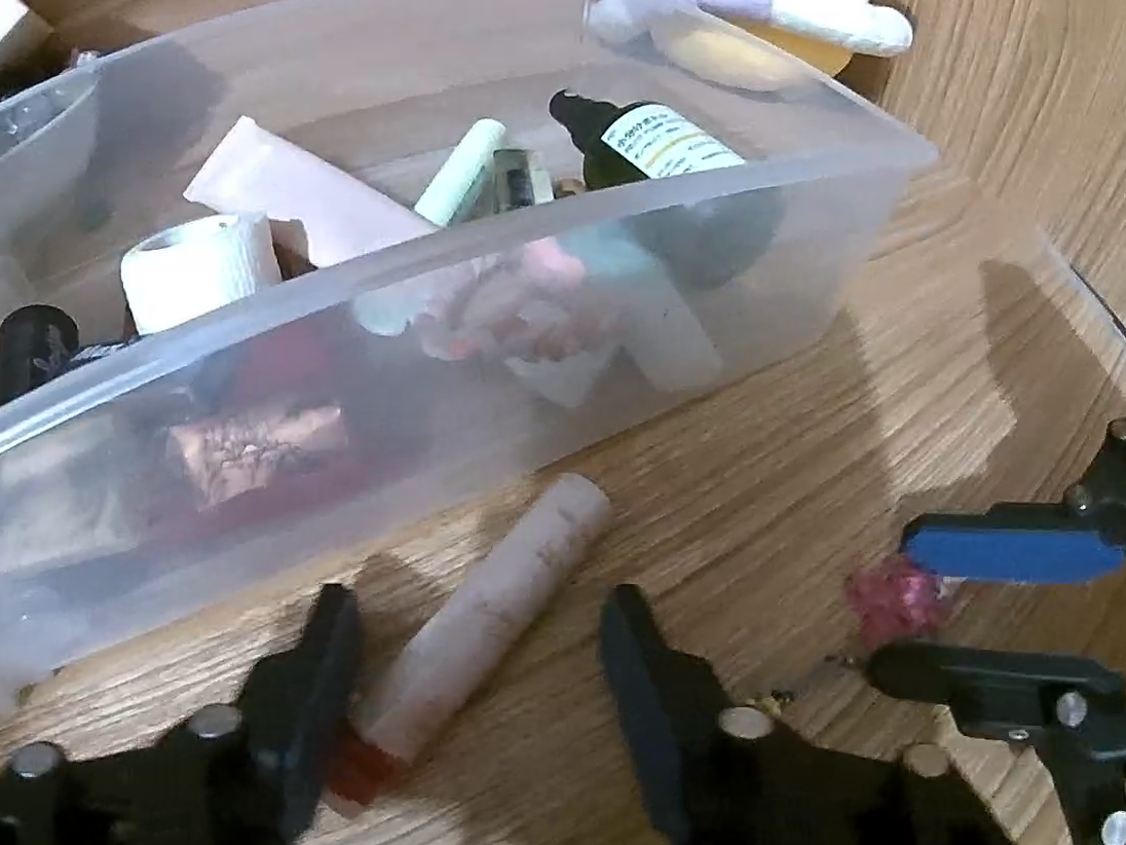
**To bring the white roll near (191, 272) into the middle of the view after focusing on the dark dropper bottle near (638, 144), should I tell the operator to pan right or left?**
left

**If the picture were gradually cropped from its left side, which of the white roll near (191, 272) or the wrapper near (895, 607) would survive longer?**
the wrapper

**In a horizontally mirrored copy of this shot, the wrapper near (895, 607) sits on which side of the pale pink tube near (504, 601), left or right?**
left

